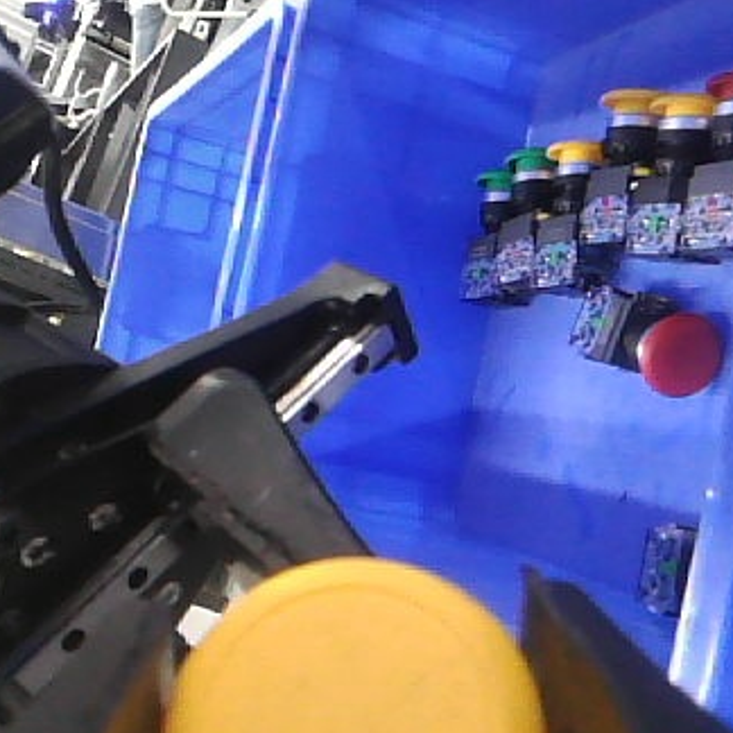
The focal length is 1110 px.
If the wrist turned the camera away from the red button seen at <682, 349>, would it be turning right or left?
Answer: left
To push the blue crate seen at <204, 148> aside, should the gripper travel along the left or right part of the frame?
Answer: left
